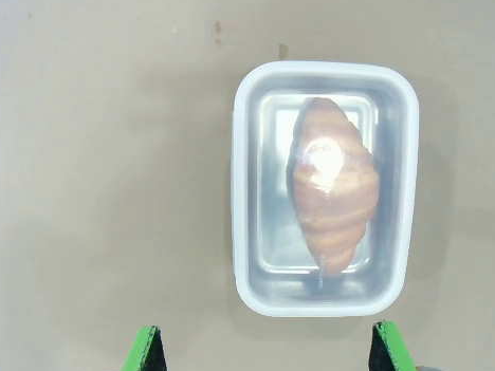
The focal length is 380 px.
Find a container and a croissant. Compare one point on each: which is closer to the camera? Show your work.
Container: at (281, 281), depth ≈ 35.1 cm
Croissant: at (333, 180), depth ≈ 28.0 cm
Depths: 28.0 < 35.1
Answer: croissant
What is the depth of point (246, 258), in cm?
32.1
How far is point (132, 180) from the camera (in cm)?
32.9
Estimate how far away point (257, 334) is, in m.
0.368
